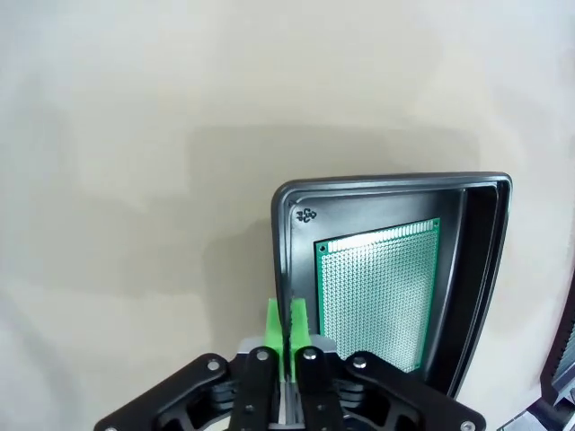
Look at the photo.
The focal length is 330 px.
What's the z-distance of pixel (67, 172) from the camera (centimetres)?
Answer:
13.6 centimetres
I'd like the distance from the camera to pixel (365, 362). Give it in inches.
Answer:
4.0 inches
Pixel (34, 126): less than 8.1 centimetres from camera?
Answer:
no
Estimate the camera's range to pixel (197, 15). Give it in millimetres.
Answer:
132 millimetres
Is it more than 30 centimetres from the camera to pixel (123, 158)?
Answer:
no
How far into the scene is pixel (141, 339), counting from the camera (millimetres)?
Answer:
167 millimetres
